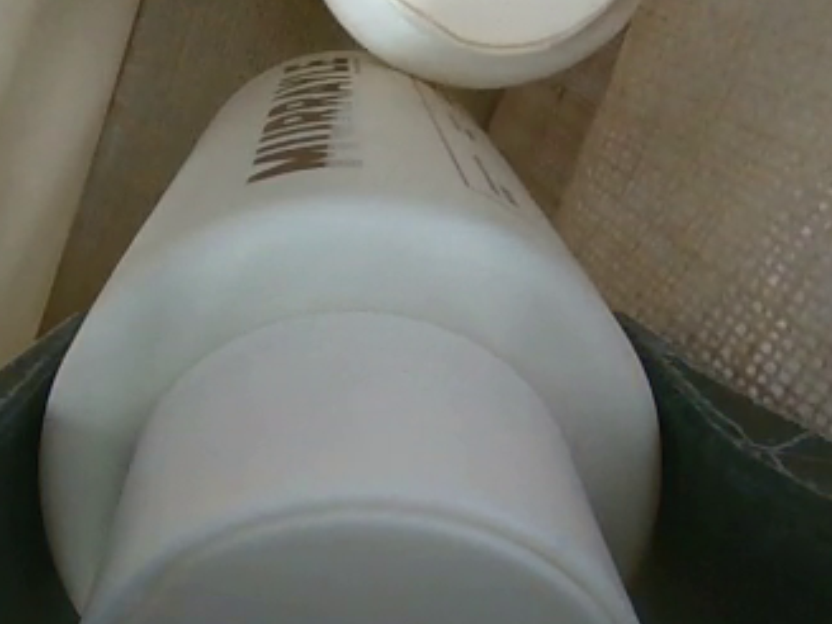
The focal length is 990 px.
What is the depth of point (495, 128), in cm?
21.0
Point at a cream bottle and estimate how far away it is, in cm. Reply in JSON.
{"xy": [353, 457], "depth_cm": 7.9}
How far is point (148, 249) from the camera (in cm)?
10.9
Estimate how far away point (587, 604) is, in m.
0.07
